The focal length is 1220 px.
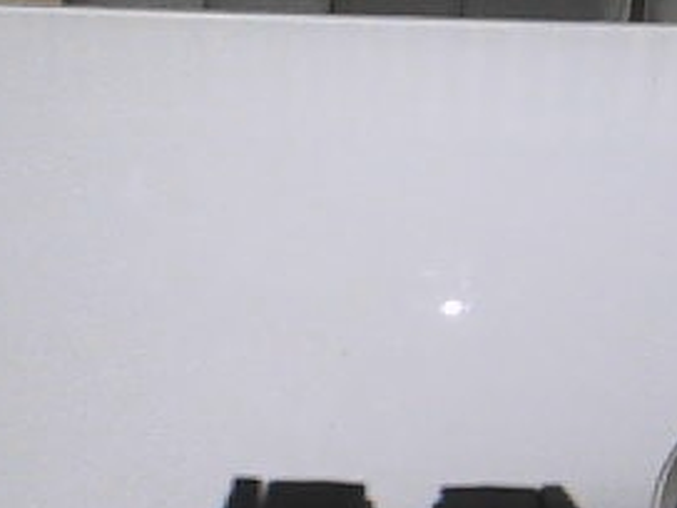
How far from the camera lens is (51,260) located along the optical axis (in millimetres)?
604

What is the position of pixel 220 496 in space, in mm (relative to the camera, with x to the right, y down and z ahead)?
(-45, 93, 472)

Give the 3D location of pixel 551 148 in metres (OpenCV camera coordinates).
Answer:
(0.125, -0.062, 0.712)

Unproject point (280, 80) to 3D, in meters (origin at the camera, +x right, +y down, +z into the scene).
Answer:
(-0.037, -0.109, 0.775)

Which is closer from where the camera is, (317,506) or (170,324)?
(317,506)

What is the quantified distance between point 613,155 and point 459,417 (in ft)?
0.84

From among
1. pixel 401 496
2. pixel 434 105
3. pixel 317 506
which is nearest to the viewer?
pixel 317 506

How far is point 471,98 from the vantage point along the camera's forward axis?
0.76 metres

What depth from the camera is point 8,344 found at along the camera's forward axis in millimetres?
548

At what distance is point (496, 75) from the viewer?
792 mm

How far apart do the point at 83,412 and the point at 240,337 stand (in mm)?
80

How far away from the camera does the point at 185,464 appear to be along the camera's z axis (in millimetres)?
487

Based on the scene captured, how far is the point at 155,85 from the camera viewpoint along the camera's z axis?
76.2cm

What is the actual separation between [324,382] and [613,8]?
2.060 feet

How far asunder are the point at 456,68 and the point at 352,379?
33.0 centimetres

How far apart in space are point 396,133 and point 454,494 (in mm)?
613

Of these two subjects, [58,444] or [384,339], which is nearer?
[58,444]

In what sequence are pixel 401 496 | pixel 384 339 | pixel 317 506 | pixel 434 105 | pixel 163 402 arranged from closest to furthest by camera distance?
pixel 317 506, pixel 401 496, pixel 163 402, pixel 384 339, pixel 434 105

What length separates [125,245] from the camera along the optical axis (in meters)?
0.62

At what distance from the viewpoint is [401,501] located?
471mm

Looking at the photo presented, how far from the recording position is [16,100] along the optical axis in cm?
73.9

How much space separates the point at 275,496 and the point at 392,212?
1.779 ft

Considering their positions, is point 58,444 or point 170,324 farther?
point 170,324
